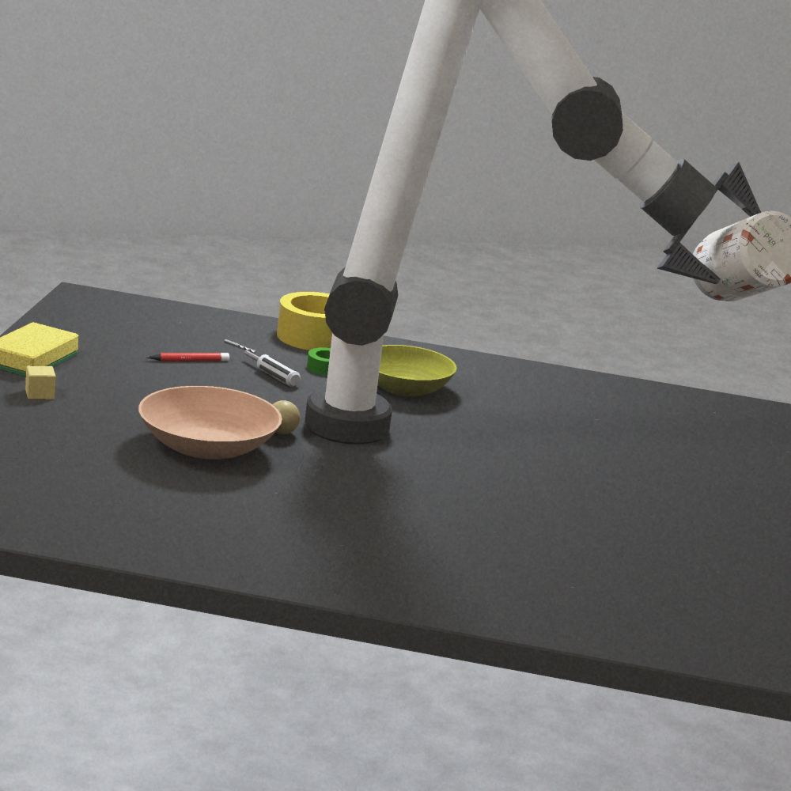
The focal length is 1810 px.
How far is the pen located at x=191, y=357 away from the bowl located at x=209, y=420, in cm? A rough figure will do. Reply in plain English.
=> Around 21cm.
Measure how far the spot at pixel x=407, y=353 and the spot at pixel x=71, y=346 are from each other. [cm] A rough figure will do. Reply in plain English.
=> About 43cm.
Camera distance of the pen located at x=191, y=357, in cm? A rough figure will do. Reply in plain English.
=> About 232cm.
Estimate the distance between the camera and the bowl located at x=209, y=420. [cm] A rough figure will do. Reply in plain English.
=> 212cm, roughly.
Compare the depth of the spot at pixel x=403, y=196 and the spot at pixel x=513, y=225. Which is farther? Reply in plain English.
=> I think the spot at pixel x=513, y=225.
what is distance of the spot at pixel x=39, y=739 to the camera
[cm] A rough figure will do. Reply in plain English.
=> 287cm, roughly.
